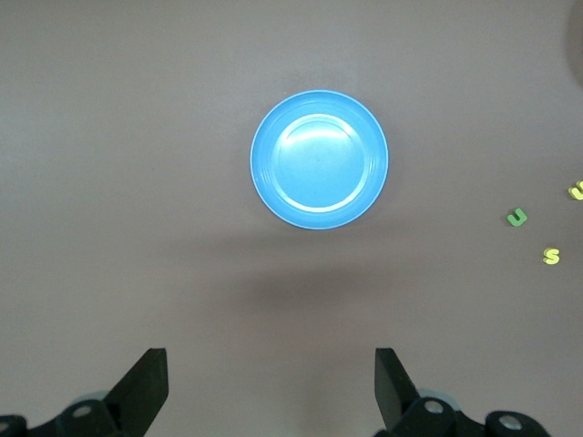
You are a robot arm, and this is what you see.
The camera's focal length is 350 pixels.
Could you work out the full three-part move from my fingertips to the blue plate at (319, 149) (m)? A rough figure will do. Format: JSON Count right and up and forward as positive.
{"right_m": 0.05, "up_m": 0.14, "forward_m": 0.37}

